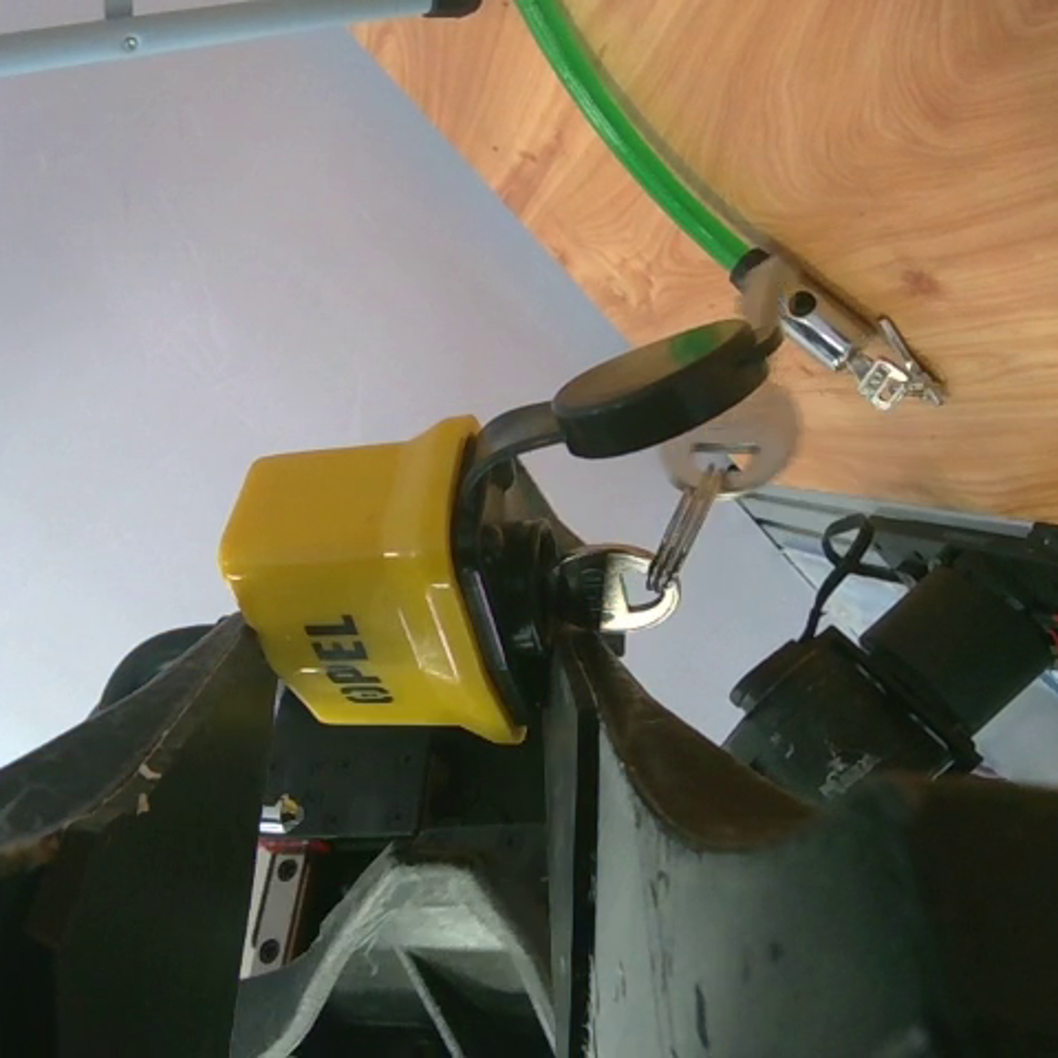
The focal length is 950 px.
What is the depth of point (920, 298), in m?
0.319
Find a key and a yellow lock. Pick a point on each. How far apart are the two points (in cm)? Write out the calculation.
Key: at (596, 571), depth ≈ 13.7 cm
Yellow lock: at (336, 538), depth ≈ 12.4 cm
Gap in the image plane ≈ 3.7 cm
Depth gap = 13.7 - 12.4 = 1.3 cm
Straight-line distance = sqrt(gap in the image plane^2 + depth gap^2) = sqrt(3.7^2 + 1.3^2) = 3.9 cm
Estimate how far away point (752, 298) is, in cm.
37.4
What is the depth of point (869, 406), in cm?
41.6
